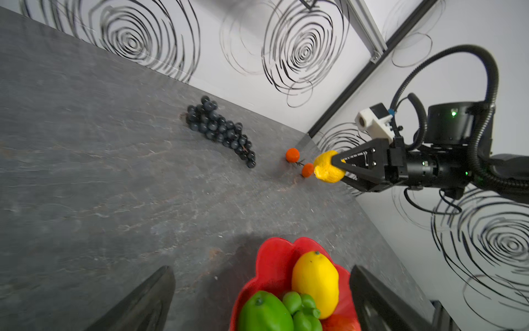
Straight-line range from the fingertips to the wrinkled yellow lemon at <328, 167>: twenty-five centimetres.
